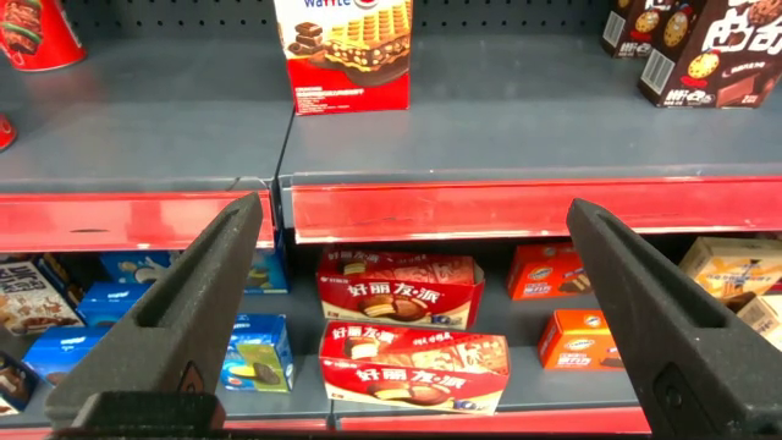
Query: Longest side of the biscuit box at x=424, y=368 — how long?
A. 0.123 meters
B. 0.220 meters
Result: B
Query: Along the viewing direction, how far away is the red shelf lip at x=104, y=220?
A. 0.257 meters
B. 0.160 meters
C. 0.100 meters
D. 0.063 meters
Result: A
